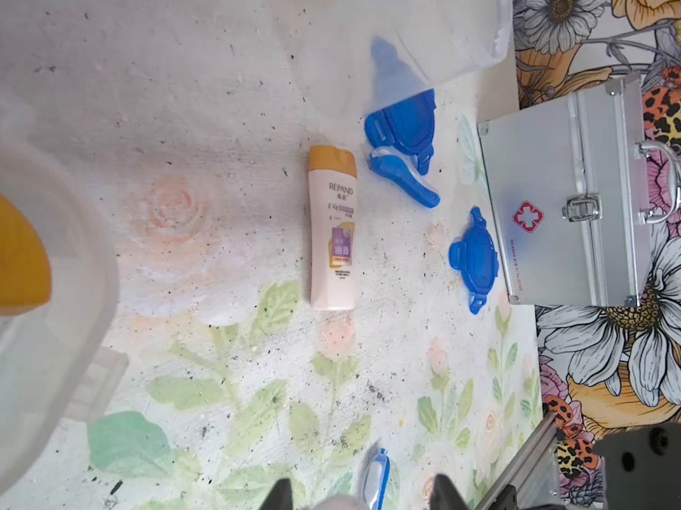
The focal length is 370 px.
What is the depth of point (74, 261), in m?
0.190
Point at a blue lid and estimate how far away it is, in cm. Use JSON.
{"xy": [472, 255], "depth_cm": 46.9}
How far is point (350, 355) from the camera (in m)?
0.327
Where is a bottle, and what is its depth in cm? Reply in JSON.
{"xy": [331, 165], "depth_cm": 28.5}
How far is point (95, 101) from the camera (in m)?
0.197
